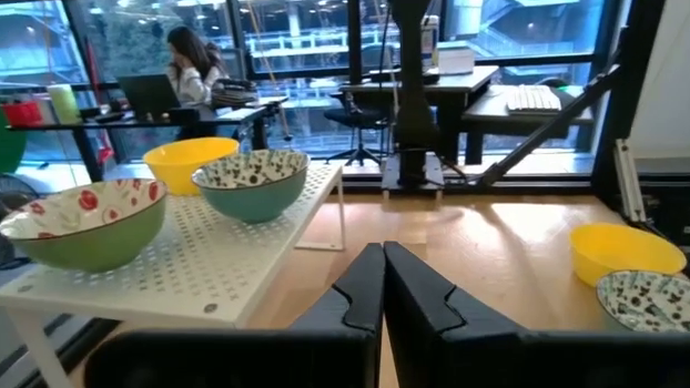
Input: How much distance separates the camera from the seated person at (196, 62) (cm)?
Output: 219.7cm
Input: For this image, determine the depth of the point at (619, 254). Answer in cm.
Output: 48.3cm
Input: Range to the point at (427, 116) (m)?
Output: 0.677m
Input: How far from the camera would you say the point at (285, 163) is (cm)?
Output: 41.7cm
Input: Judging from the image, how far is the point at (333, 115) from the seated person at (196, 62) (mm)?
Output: 1211mm
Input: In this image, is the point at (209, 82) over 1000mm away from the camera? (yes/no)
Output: yes
